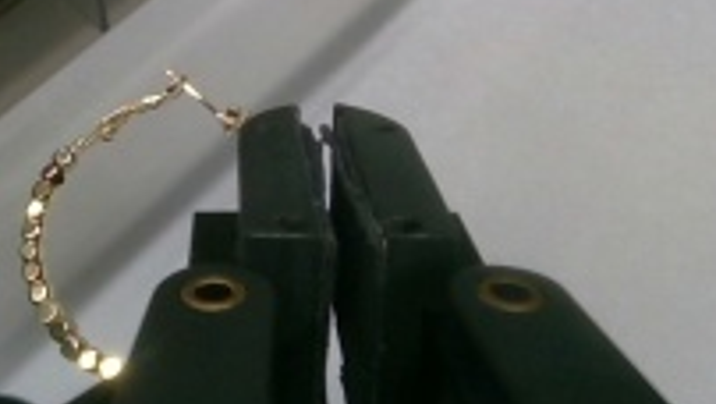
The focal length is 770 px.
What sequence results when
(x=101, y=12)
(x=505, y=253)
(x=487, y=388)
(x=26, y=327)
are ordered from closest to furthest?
1. (x=487, y=388)
2. (x=101, y=12)
3. (x=26, y=327)
4. (x=505, y=253)

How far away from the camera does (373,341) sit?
7.9 centimetres

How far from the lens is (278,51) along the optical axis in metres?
0.235

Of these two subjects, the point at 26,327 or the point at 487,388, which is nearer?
the point at 487,388

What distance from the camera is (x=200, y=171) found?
0.706ft

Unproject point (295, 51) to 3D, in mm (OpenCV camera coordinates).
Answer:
(-19, -47, 236)

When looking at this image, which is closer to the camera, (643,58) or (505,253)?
(505,253)

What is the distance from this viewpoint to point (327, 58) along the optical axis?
9.31 inches

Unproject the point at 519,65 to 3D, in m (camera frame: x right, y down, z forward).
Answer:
(0.049, -0.043, 0.247)

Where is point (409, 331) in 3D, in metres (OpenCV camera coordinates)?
(0.005, 0.013, 0.079)

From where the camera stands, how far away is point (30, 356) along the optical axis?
0.620 feet

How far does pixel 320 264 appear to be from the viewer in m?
0.080

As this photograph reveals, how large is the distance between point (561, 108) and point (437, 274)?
0.580 feet

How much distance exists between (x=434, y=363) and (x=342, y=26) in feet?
0.584

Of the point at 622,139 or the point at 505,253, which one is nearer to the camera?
the point at 505,253

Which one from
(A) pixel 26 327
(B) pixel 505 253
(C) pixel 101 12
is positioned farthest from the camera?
(B) pixel 505 253

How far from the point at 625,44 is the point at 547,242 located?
7.6cm

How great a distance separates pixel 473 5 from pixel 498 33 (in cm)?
1.3

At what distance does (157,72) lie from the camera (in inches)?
8.86

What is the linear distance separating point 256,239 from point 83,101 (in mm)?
160

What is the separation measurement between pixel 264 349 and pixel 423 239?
0.021 metres

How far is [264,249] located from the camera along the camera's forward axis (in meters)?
0.078

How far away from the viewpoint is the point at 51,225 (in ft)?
0.663
